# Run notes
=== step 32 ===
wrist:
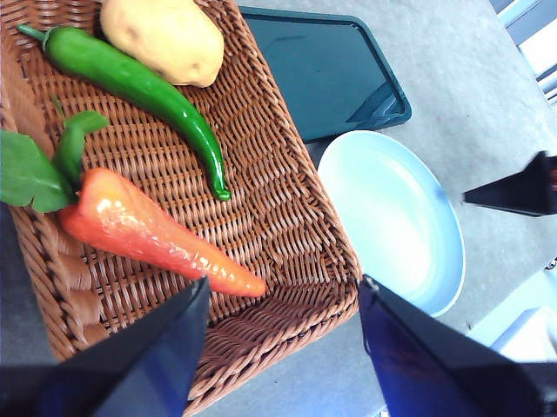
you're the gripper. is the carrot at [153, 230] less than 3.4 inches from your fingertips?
no
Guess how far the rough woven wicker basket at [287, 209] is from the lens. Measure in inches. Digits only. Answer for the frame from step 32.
12
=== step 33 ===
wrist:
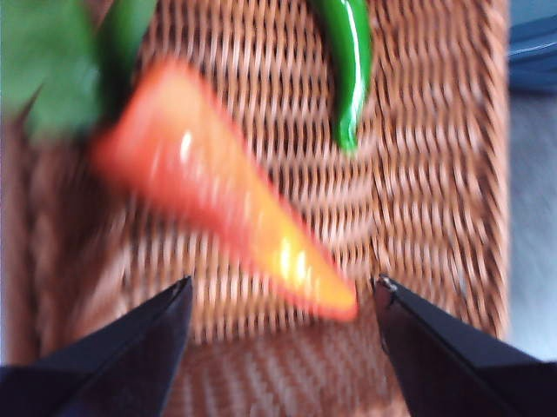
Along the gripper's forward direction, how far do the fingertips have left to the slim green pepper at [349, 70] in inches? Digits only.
4
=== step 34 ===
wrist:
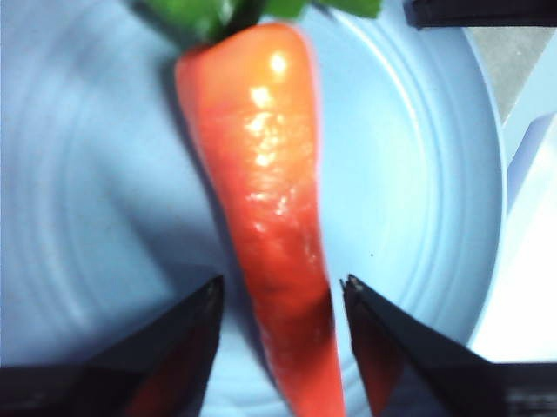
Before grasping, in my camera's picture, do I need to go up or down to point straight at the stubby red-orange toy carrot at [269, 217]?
up
